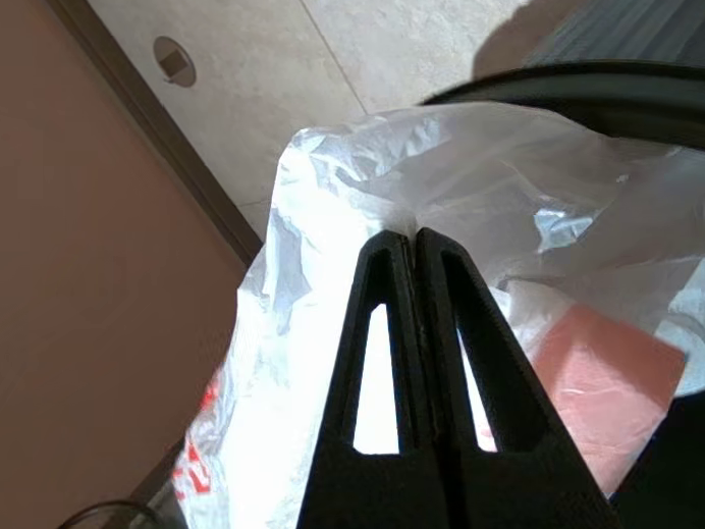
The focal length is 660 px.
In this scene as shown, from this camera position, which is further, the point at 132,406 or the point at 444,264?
the point at 132,406

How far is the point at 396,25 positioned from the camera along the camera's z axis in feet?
1.664

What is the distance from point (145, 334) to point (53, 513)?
0.740 ft

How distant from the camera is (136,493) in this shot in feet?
2.605

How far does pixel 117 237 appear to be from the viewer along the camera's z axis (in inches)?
30.51

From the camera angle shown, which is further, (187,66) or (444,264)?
(187,66)

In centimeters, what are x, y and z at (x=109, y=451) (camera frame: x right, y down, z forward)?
(-28.9, 22.2, 78.0)

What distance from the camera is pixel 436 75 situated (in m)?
0.517

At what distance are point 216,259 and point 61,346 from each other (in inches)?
8.21

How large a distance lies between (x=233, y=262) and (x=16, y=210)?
25.7 cm

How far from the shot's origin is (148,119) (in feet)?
2.571

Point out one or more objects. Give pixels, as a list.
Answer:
- bag (523, 170)

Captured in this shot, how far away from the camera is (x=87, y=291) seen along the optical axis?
758mm

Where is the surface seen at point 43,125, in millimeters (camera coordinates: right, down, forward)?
(-344, -154, 735)

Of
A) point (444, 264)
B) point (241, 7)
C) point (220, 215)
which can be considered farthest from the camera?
point (220, 215)

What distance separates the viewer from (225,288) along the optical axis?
0.849 metres

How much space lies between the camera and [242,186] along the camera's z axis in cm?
80.7

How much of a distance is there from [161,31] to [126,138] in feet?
0.466
